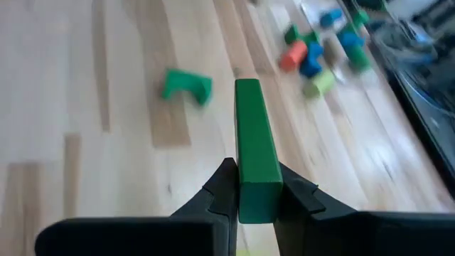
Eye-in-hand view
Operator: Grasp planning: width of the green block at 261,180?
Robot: I'd say 14 mm.
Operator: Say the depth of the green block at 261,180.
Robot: 77 mm, roughly.
